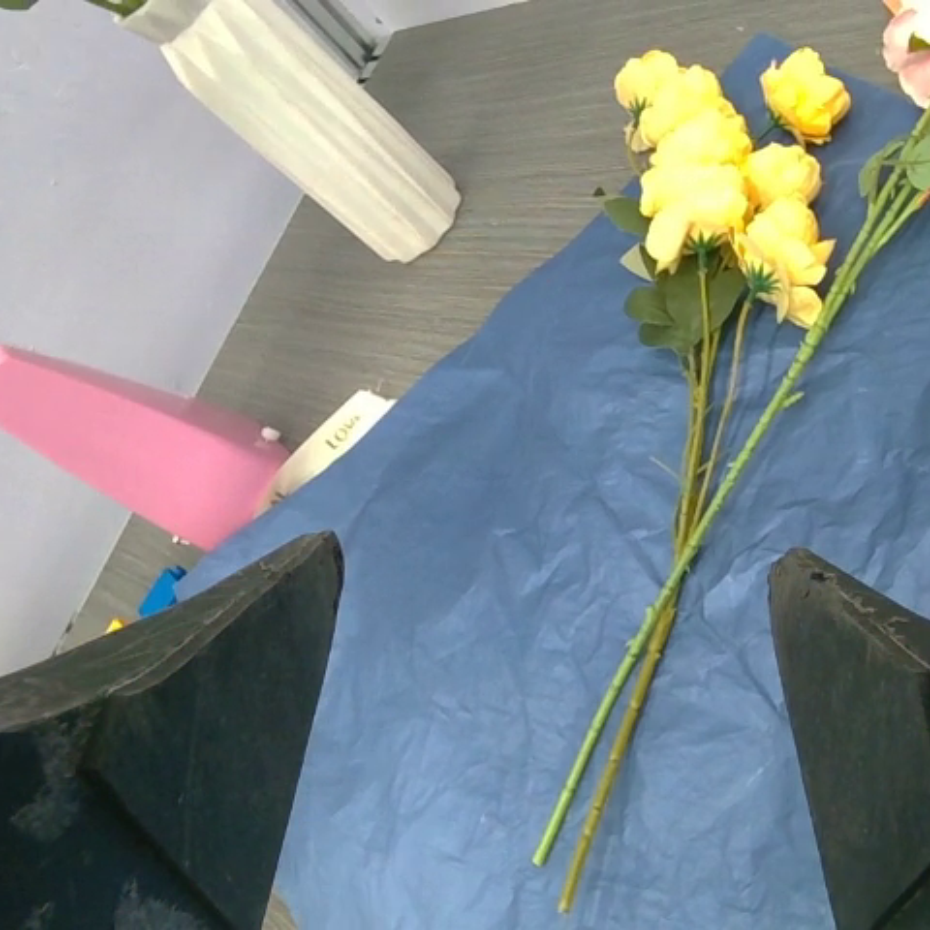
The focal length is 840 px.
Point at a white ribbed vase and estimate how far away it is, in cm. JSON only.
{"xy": [245, 57], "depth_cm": 50.3}
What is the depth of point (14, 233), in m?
0.70
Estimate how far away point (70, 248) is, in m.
0.73
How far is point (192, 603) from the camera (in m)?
0.11
